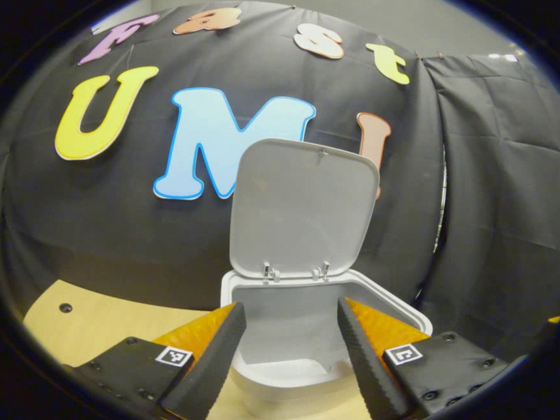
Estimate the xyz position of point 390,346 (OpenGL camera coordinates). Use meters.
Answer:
(0.052, -0.075, -0.067)

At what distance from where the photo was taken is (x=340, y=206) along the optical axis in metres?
0.295

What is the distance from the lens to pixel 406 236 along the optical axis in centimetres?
69.5

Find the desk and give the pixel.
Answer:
(91, 326)

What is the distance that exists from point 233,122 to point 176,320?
2.010 ft

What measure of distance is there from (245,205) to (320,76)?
0.552 meters

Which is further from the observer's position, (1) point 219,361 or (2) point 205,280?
(2) point 205,280

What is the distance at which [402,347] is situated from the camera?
60mm

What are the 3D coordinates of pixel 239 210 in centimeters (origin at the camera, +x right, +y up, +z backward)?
(-5.2, -0.1, -25.8)

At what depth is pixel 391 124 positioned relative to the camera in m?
0.618

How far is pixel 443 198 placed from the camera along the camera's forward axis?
0.731 meters

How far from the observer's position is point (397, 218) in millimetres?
674

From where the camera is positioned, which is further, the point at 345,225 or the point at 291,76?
the point at 291,76

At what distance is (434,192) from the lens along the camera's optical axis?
2.363ft

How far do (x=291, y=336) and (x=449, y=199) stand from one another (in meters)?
0.868

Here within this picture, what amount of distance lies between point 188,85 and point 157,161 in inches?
9.36

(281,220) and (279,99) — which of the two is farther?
(279,99)

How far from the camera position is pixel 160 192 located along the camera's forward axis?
0.438 meters

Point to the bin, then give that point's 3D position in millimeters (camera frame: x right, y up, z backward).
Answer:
(393, 300), at (142, -130, -207)
